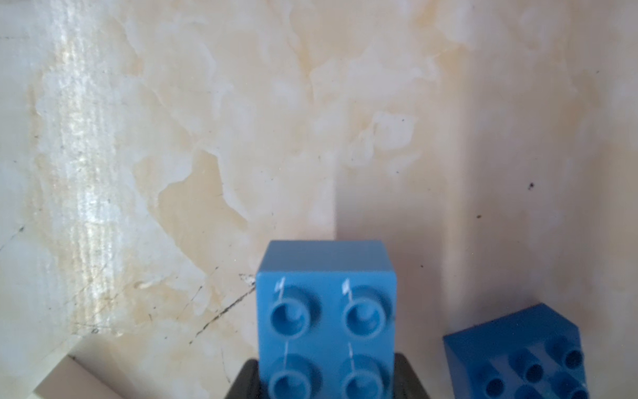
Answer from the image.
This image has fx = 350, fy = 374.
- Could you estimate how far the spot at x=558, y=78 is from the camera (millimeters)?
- 143 millimeters
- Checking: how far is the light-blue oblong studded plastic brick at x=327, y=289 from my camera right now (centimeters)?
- 8.4 centimeters
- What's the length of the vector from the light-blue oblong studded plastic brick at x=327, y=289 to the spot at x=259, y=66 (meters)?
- 0.083 meters
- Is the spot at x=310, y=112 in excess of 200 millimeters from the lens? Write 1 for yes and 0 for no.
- 0
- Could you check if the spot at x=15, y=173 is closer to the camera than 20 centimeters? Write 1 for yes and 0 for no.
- 1
